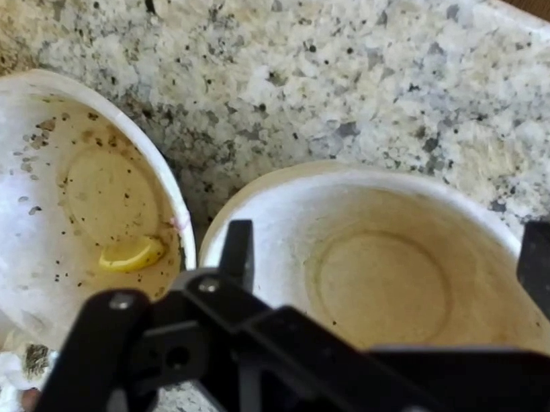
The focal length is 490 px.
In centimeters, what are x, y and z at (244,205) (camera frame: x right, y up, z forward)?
(-1.7, 0.0, 26.8)

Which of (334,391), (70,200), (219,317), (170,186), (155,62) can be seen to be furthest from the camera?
(70,200)

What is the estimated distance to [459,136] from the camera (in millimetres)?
269

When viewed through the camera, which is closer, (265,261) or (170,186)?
(170,186)

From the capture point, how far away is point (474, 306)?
0.290 meters

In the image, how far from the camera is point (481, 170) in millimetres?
270

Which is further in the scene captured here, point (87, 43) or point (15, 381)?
point (15, 381)

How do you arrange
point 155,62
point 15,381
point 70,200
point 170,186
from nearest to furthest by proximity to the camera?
point 170,186
point 155,62
point 70,200
point 15,381

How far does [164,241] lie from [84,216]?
7.2 cm

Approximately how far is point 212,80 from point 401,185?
14.9 centimetres

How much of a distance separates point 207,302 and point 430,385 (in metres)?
0.049

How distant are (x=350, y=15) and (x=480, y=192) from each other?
0.406 ft

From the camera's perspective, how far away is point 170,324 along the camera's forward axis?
113 millimetres

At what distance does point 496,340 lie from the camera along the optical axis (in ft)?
0.908

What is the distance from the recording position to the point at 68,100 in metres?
0.329

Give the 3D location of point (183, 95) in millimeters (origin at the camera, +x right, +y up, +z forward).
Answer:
(-60, 73, 326)

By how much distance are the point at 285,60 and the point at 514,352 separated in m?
0.231

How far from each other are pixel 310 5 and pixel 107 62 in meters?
0.149

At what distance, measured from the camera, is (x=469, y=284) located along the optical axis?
28.8 cm

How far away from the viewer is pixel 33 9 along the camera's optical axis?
347mm

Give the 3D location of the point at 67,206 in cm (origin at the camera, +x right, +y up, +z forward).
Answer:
(-16.4, 0.0, 39.8)

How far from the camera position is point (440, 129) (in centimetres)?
27.1

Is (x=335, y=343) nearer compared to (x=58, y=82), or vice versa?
(x=335, y=343)
